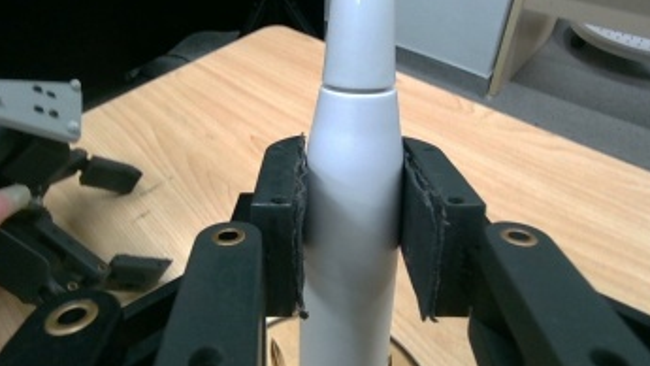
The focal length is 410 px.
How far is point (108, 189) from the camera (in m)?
0.319
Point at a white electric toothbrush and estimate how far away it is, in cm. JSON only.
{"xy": [353, 174], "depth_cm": 8.7}
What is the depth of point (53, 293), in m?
0.204
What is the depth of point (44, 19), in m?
1.213
